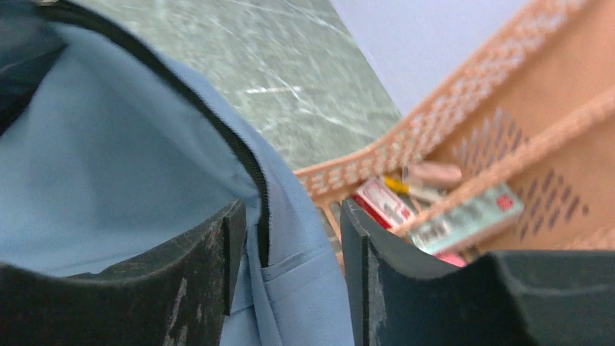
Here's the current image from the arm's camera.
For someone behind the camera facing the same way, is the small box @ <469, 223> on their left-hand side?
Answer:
no
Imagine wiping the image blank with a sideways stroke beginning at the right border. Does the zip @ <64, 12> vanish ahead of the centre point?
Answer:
no
